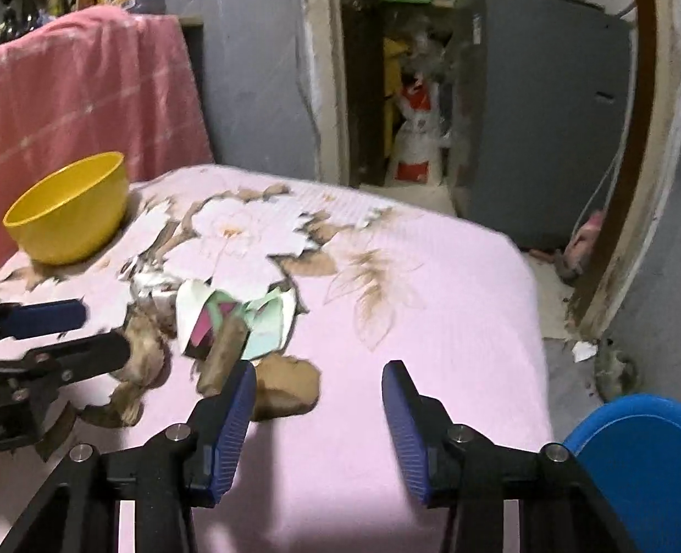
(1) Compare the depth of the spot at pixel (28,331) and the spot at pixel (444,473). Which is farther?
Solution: the spot at pixel (28,331)
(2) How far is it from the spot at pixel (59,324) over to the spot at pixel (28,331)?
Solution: 2.1 cm
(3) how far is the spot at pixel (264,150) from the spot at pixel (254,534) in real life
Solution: 65.3 cm
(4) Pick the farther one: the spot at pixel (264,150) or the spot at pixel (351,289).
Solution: the spot at pixel (264,150)
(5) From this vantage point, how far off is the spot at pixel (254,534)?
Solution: 8.9 cm
